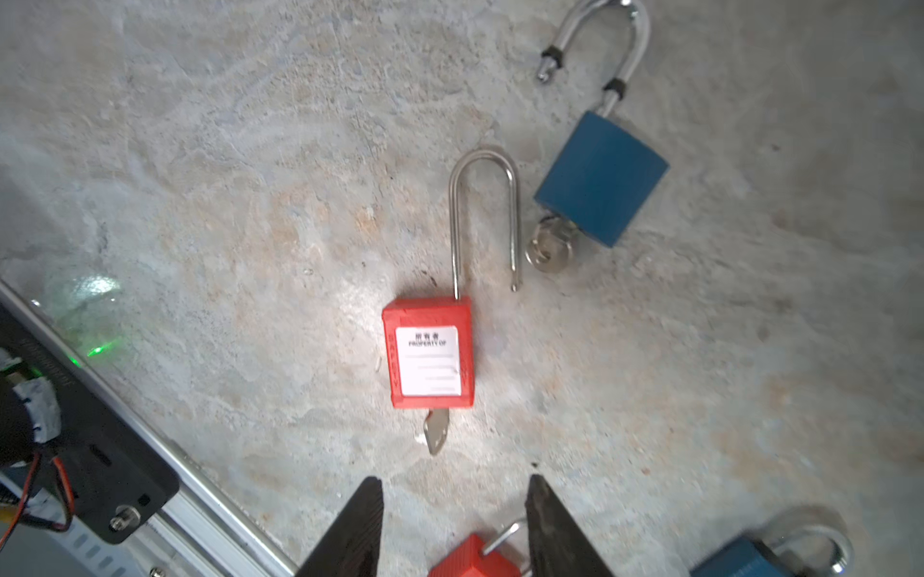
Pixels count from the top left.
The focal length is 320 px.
to line up with the gripper, the padlock shackle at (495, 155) should go in the frame to the left.
In this shot, the vertical image direction of the white label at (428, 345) with respect to the padlock shackle is down.
